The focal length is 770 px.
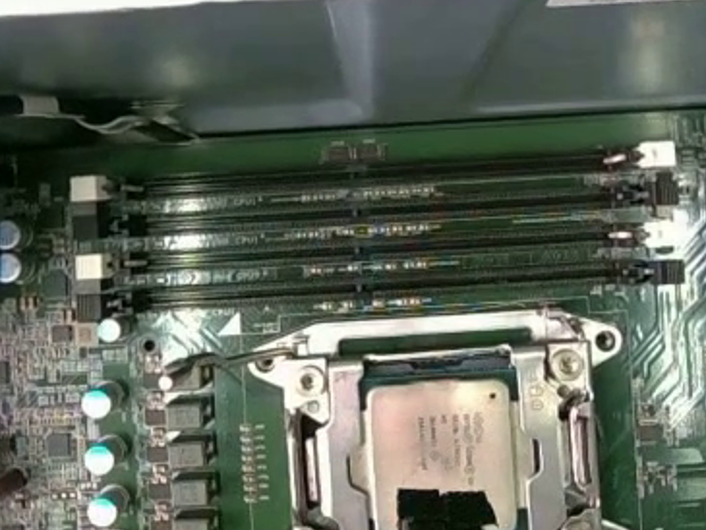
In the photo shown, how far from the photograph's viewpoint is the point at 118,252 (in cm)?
20.4

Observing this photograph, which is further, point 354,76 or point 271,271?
point 271,271

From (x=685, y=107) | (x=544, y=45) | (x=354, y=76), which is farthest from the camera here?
(x=685, y=107)

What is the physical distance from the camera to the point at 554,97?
0.613 ft

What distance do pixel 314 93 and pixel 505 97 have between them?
0.046 m

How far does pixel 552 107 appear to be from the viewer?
0.654 feet

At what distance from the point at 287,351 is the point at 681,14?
13.5 centimetres

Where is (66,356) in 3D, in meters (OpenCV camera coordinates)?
(-0.080, 0.025, 0.218)

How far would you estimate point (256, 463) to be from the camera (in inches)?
8.56

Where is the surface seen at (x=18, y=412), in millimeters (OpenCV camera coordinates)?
(-93, 41, 220)

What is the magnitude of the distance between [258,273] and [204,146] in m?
0.039

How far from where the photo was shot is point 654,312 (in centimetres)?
21.1

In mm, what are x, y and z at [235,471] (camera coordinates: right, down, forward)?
(-32, 57, 218)

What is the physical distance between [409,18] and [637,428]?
0.150 metres

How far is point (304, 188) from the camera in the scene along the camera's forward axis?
0.694ft

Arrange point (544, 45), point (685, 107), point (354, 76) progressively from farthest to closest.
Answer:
1. point (685, 107)
2. point (354, 76)
3. point (544, 45)

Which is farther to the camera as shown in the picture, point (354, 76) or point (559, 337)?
point (559, 337)

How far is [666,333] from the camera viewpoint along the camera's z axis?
8.30 inches

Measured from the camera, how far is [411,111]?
19.0 centimetres

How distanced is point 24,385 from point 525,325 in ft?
0.459

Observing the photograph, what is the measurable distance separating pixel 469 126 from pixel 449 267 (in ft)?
0.129

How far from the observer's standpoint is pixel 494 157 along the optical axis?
20.9 cm

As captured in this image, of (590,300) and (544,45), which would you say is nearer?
(544,45)
